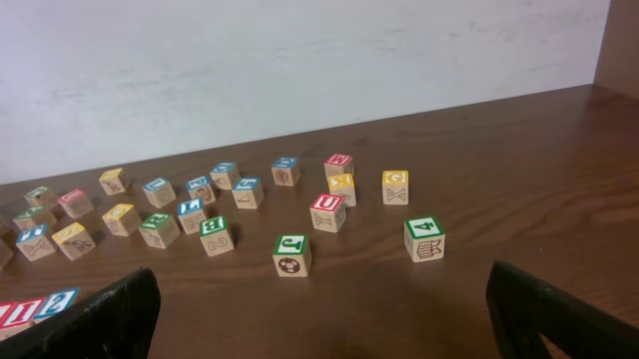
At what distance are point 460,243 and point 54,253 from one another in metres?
0.492

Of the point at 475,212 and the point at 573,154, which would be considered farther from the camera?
the point at 573,154

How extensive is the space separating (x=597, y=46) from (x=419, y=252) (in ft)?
1.907

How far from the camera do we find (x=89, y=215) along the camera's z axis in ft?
1.577

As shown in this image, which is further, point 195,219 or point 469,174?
point 469,174

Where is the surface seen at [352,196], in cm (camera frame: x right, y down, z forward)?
(4.5, 2.4, 39.7)

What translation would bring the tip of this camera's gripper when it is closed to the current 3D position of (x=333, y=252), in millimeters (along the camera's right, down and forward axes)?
(19, 45, 248)

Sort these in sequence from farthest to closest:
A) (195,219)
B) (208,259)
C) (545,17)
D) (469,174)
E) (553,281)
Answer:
1. (545,17)
2. (469,174)
3. (195,219)
4. (208,259)
5. (553,281)

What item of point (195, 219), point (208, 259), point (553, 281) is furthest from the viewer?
point (195, 219)

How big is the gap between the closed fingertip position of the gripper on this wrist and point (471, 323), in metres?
0.216

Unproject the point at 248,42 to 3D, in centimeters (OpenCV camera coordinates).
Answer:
(-11.3, -22.5, 53.7)

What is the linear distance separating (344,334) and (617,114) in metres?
0.563

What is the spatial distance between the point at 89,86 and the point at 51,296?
0.396 metres

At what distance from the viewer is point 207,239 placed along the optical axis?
1.158 ft

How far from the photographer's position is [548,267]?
286 mm

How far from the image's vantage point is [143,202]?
0.491 m

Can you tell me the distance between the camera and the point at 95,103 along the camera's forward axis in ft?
1.875

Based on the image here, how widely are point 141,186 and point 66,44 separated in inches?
10.25

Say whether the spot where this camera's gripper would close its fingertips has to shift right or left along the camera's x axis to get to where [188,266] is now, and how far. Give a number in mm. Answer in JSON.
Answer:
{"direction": "left", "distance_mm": 141}

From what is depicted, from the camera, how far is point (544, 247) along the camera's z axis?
12.01 inches

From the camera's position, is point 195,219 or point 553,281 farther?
point 195,219

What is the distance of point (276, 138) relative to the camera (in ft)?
2.050

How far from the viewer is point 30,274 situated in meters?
0.385

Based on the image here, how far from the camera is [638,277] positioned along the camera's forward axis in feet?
0.869

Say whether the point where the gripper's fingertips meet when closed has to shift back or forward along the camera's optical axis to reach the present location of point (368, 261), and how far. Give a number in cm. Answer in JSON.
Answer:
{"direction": "forward", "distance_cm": 23.0}

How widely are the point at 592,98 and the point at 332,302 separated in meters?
0.607

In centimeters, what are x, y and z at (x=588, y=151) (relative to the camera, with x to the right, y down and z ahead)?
(36.8, -3.6, 43.2)
